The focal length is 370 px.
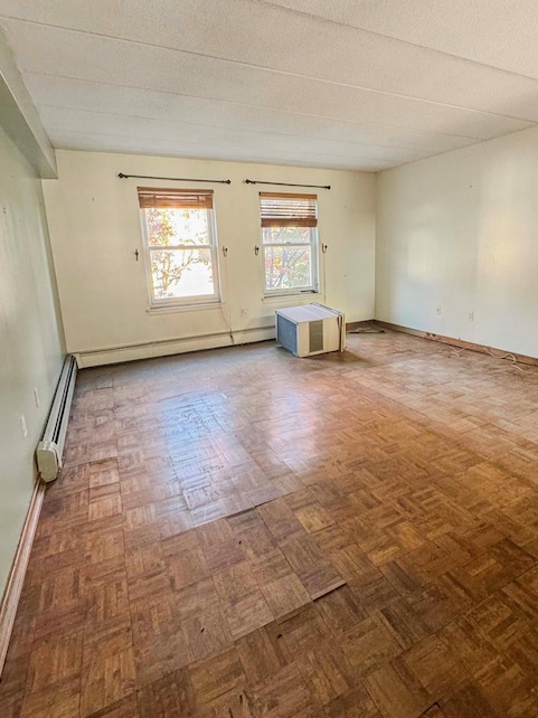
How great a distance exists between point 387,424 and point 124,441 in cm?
181

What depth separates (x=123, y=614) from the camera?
58.2 inches

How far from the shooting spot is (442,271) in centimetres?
432

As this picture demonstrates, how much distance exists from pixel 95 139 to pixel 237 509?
134 inches

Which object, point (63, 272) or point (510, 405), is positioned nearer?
point (510, 405)

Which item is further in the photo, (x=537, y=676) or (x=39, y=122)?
(x=39, y=122)

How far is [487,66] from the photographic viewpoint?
192 centimetres

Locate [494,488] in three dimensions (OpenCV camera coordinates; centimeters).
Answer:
(118, 65, 190)

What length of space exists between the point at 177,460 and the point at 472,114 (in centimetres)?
345

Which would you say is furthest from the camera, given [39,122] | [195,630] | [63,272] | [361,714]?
[63,272]

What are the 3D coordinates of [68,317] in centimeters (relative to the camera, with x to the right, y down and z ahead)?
(-208, -48, 411)

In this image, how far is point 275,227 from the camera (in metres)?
4.69

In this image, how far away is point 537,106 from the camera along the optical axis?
2.57 m

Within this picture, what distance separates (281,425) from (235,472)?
0.59 metres

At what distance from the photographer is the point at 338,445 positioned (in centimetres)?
242

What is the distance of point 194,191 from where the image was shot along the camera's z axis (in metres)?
4.20

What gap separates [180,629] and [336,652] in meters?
0.53

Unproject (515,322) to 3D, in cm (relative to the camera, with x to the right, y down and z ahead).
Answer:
(259, -40, 364)

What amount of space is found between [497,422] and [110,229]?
13.3ft

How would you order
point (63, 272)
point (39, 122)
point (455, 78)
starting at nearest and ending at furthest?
point (455, 78) < point (39, 122) < point (63, 272)

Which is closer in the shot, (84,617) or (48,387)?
(84,617)

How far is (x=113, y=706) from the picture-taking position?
120 centimetres

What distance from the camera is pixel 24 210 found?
267 centimetres
